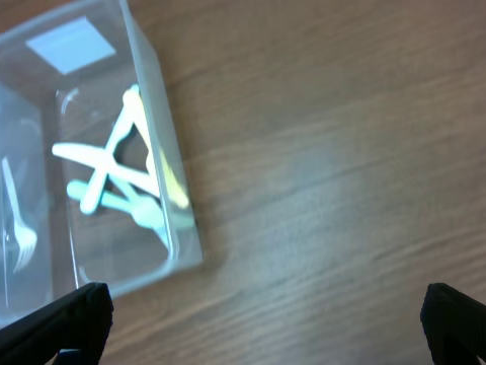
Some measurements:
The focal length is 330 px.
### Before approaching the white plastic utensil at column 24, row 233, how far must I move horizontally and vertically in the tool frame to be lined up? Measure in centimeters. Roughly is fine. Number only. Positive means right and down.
[-30, 16]

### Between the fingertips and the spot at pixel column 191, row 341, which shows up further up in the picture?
the fingertips

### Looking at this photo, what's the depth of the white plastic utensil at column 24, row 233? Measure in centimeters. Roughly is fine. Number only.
41

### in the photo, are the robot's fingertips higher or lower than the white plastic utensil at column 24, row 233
lower

